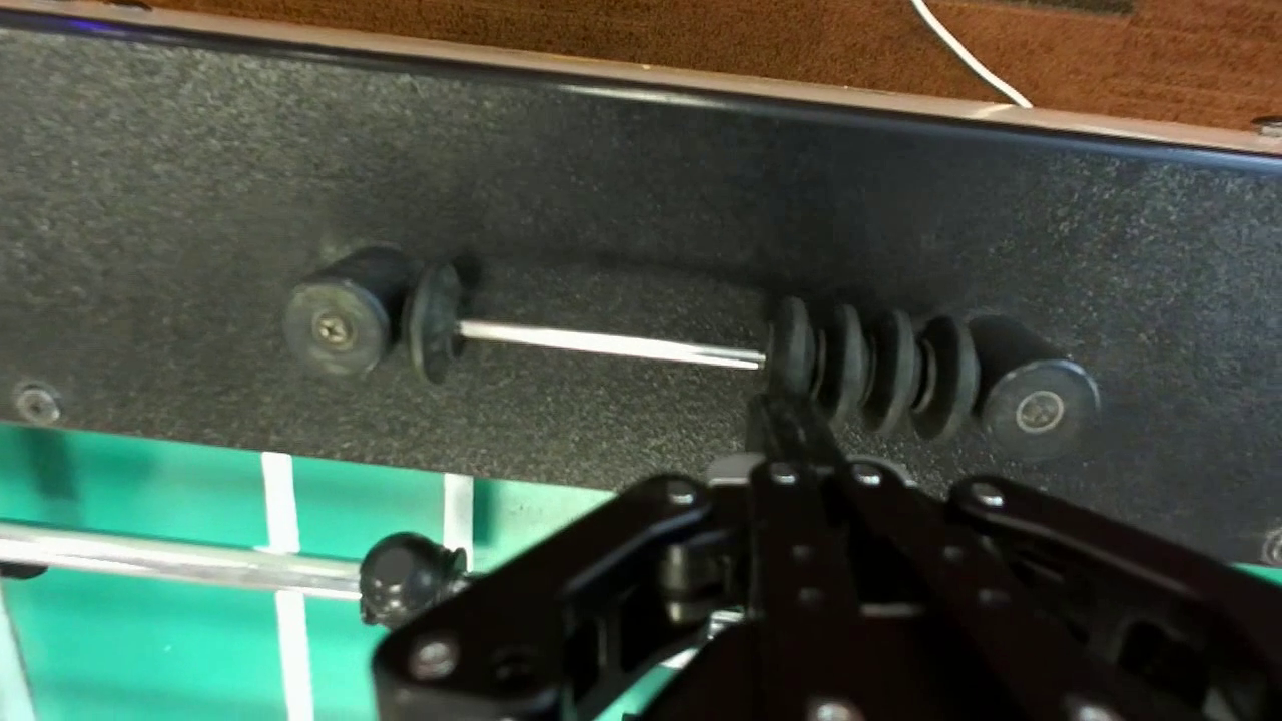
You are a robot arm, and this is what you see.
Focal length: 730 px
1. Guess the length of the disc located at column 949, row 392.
3.0 centimetres
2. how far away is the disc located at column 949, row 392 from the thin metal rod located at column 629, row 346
8.0 centimetres
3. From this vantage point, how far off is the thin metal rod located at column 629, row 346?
19.7 centimetres
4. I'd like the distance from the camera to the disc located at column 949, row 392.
17.4 centimetres
